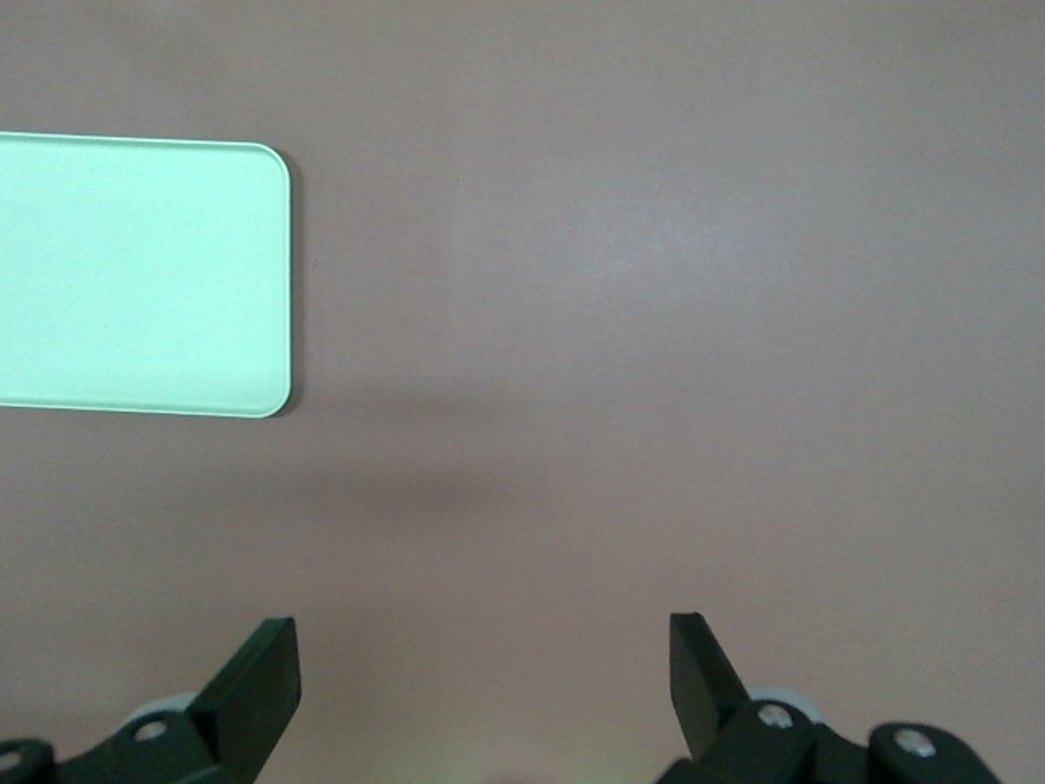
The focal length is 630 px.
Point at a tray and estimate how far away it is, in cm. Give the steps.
Pixel: (147, 245)
Edges: (145, 139), (145, 410)
Size in the image = 410 - 139 = 271 px
Real size: about 26.7 cm
Depth = focal length * real size / size in the image = 630 * 26.7 / 271 = 62.1 cm
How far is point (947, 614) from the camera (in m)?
0.652
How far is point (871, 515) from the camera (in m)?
0.640
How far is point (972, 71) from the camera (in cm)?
58.2
